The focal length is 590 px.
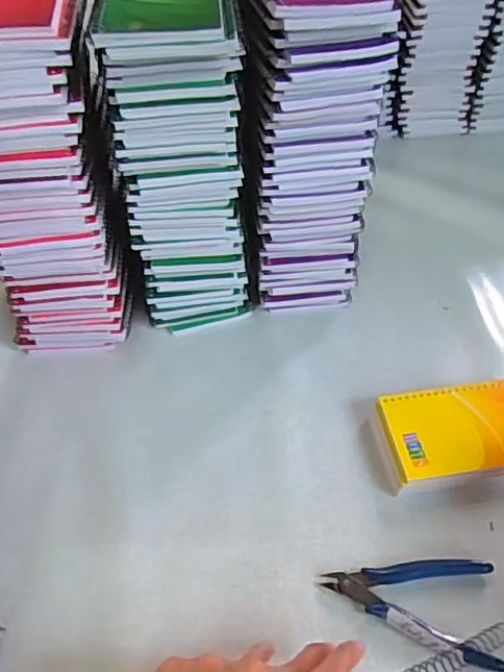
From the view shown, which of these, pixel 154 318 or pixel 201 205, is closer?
pixel 201 205

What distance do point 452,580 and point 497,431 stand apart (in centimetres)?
12.6

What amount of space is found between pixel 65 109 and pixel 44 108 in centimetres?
1.3

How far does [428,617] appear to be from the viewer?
1.275ft

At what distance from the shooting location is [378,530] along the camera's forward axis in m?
0.435

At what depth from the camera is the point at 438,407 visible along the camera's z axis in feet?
1.589

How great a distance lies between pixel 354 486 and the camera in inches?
18.19

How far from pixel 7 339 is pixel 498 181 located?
0.605 meters

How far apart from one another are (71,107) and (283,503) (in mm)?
325

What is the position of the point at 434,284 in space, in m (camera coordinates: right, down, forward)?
(0.191, -0.053, 0.615)

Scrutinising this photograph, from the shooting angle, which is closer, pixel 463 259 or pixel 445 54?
pixel 463 259

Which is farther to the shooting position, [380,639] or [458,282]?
[458,282]

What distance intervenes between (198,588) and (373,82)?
1.272 feet

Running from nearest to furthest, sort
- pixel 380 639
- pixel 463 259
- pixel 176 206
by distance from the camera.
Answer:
pixel 380 639 → pixel 176 206 → pixel 463 259

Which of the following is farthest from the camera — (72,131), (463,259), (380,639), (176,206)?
(463,259)

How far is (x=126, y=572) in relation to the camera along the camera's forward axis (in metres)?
0.422

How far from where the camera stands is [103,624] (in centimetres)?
39.3

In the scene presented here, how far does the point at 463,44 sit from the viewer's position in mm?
728

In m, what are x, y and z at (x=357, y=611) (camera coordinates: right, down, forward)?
(0.073, 0.189, 0.395)

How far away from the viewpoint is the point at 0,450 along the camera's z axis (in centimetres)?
49.2

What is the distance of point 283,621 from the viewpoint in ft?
1.291

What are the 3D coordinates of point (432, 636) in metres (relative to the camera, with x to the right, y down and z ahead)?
(0.119, 0.197, 0.375)

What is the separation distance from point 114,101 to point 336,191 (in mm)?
191
